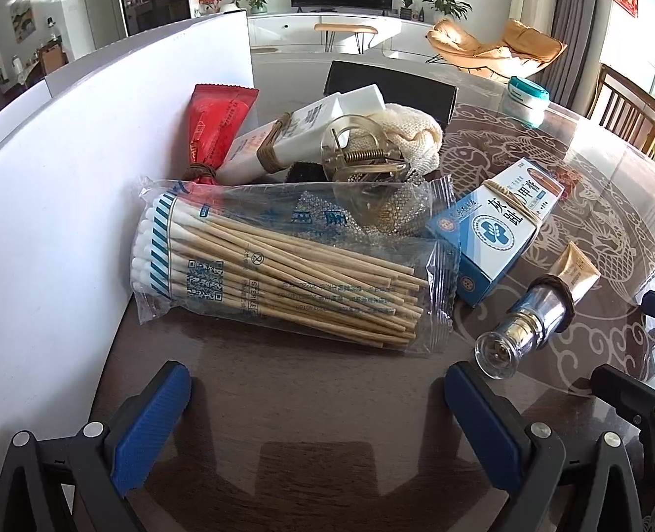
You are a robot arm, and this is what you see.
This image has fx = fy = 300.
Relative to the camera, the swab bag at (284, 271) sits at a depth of 109 millimeters.
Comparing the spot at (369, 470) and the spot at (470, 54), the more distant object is the spot at (470, 54).
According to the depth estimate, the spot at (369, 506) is 83 millimeters from the camera.
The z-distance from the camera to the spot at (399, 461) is 93 millimeters.
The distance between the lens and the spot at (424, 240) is 124 millimeters.
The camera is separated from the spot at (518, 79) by 339 millimeters.
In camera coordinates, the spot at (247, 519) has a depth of 77 millimeters.
